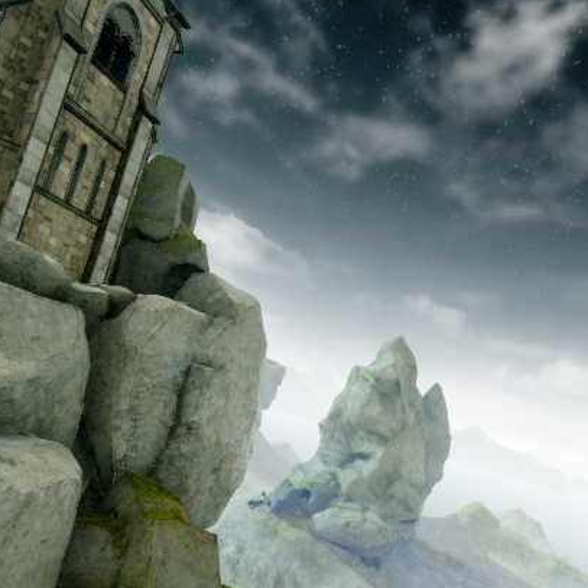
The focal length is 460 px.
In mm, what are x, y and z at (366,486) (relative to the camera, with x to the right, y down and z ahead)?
(9259, 24700, 55602)

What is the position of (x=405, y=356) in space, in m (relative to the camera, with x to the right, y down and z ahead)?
(17.18, 9.93, 69.35)

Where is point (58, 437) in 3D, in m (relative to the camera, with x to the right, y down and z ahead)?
(-7.58, 4.73, 14.85)

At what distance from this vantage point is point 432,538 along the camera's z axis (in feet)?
227

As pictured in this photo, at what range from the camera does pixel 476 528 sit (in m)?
71.0

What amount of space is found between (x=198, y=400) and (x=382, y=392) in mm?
50192

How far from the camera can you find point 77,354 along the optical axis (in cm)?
1517

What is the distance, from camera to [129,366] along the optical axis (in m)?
16.6

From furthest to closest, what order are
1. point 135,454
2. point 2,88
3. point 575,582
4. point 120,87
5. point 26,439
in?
1. point 575,582
2. point 120,87
3. point 2,88
4. point 135,454
5. point 26,439

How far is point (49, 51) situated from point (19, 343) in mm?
10796

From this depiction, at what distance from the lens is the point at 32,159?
57.9ft

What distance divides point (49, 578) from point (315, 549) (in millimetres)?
43118

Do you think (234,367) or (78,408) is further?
(234,367)

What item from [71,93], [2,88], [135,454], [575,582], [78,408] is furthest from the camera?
[575,582]

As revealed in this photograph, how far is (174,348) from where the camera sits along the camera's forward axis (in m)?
18.2

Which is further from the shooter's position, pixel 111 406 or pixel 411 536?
pixel 411 536

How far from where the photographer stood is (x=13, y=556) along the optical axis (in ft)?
35.3

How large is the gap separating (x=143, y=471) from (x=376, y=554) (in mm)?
42439

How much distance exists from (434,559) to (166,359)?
57.0 metres

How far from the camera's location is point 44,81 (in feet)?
59.1

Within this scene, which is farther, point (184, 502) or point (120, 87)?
point (120, 87)

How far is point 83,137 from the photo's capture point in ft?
65.5

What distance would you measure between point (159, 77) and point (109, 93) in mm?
3152
